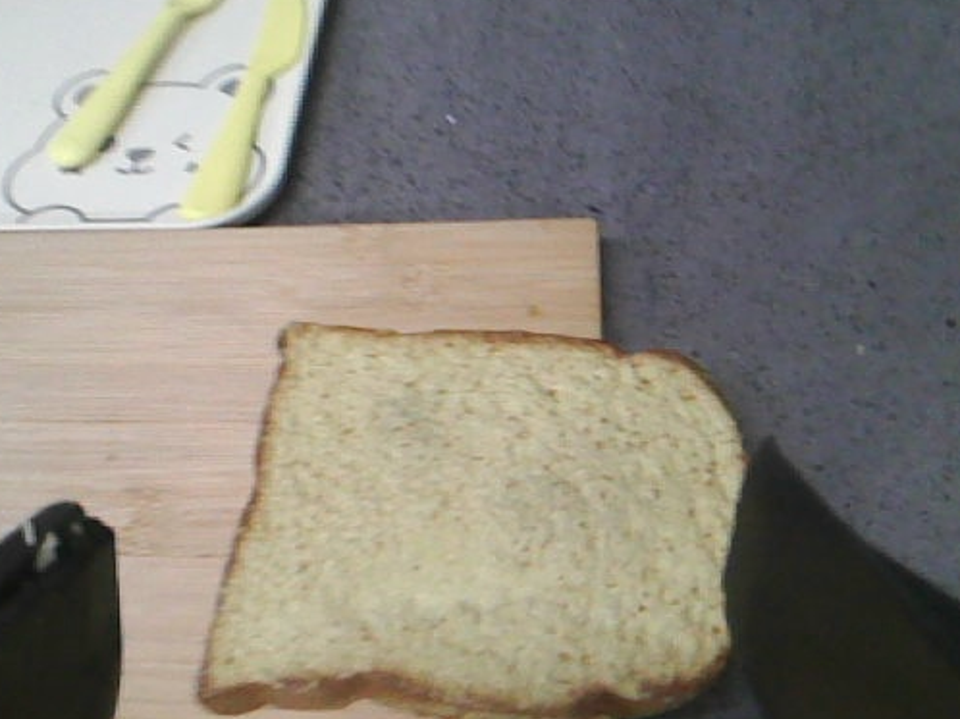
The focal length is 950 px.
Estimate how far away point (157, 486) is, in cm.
30.5
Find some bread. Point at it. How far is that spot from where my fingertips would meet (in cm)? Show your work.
Where the fingertips would meet: at (421, 564), depth ~ 11.7 cm
Bread: at (486, 527), depth ~ 26.6 cm
Ahead = object depth - fingertip depth = 26.6 - 11.7 = 14.9 cm
Right of the fingertips ~ 2.2 cm
Down from the fingertips ~ 3.1 cm
Distance = sqrt(ahead**2 + right**2 + down**2) = sqrt(14.9**2 + 2.2**2 + 3.1**2) = 15.4 cm
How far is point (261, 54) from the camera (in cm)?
44.0
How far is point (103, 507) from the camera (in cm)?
30.2
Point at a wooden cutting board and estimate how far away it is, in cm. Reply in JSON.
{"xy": [91, 369], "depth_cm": 33.4}
